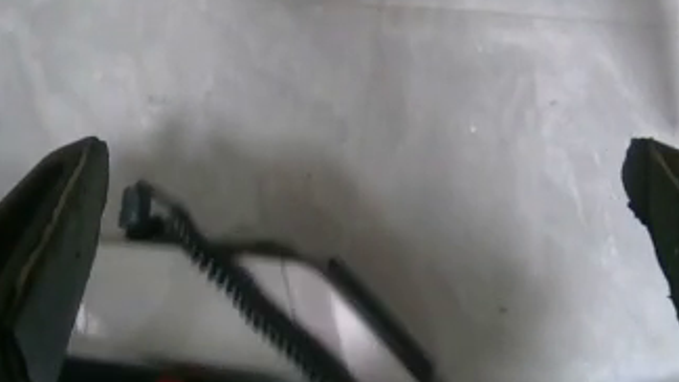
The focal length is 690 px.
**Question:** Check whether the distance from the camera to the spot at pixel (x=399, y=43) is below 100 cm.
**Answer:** yep

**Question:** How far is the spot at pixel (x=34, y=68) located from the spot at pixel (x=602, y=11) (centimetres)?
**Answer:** Straight line: 66.1 cm.

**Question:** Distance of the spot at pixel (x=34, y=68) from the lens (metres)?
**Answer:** The spot at pixel (x=34, y=68) sits about 0.839 m away.

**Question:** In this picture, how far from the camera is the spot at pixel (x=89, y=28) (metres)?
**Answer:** That's 0.819 m.

